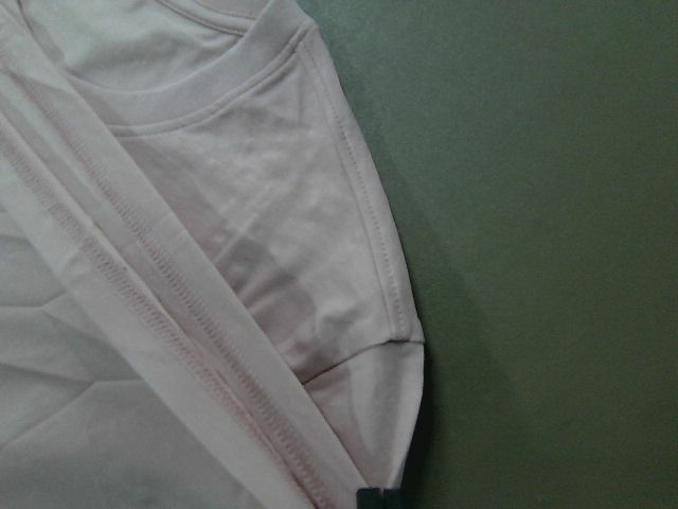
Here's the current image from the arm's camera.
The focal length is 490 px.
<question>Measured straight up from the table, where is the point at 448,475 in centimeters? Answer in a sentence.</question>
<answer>Its height is 0.0 centimeters.</answer>
